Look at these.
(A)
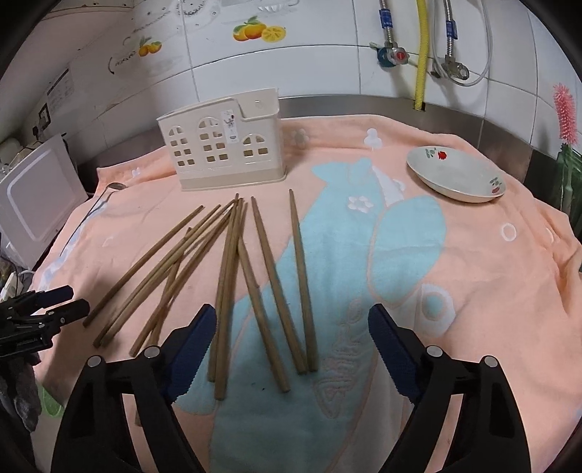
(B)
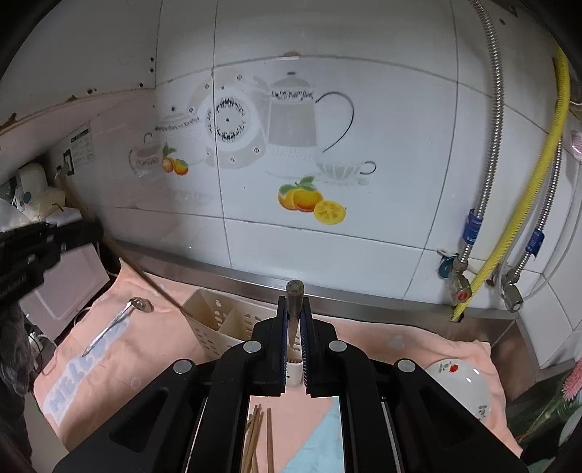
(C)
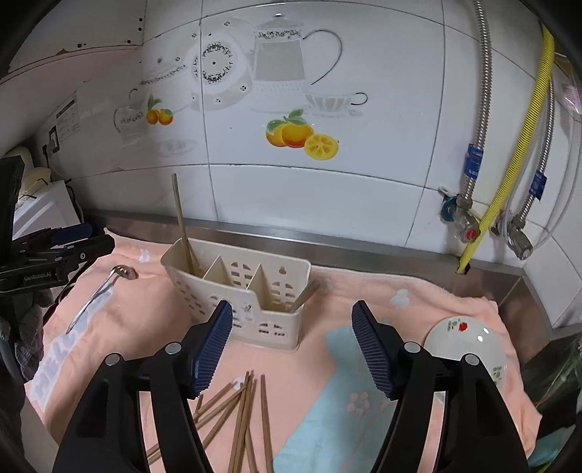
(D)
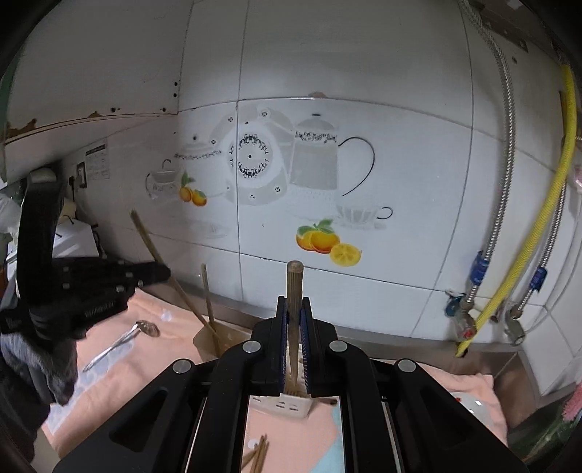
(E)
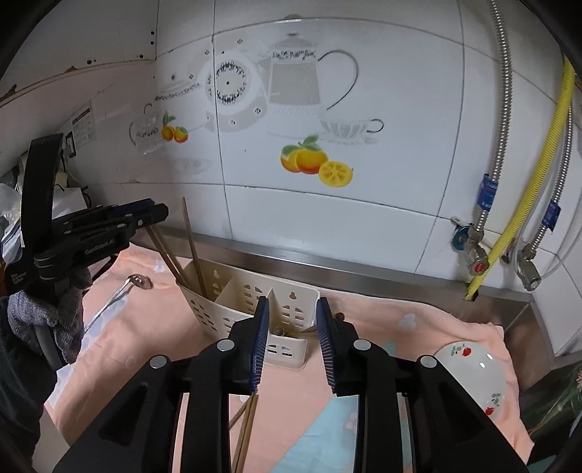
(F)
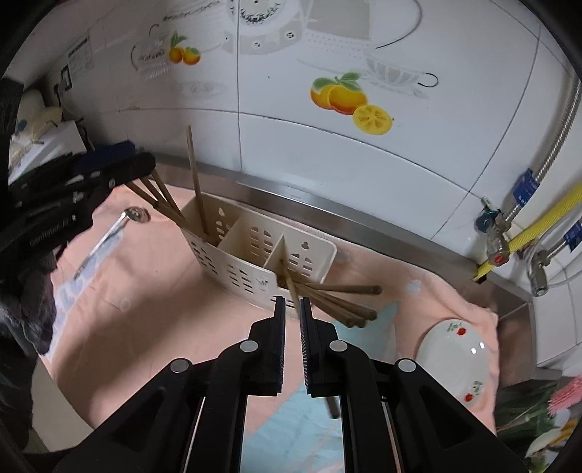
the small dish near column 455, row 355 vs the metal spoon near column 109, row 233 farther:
the metal spoon
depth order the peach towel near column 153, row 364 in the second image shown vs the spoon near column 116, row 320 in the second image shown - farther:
the spoon
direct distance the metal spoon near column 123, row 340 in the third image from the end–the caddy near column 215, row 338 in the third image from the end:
28.3 cm
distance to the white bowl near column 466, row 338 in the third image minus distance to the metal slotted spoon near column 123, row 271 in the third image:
-10.8 cm
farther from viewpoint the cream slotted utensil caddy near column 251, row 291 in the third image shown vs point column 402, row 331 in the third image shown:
point column 402, row 331 in the third image shown
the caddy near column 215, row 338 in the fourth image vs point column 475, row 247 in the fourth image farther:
the caddy near column 215, row 338 in the fourth image
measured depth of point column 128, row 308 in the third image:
35.2 cm
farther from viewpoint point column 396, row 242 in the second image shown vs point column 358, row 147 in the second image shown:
point column 396, row 242 in the second image shown
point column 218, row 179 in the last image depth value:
35.0 cm
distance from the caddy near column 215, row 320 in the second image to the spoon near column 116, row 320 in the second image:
28.5 cm
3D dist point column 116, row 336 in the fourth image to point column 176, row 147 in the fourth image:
45.1 cm
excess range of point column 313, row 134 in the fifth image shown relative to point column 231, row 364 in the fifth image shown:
18.5 cm
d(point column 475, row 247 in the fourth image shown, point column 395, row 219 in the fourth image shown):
14.3 cm
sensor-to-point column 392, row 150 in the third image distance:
25.5 cm
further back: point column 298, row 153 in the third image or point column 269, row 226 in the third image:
point column 269, row 226 in the third image
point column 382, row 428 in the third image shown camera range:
21.3 cm
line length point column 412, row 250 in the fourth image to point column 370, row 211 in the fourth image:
8.6 cm
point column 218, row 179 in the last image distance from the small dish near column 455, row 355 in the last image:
53.4 cm
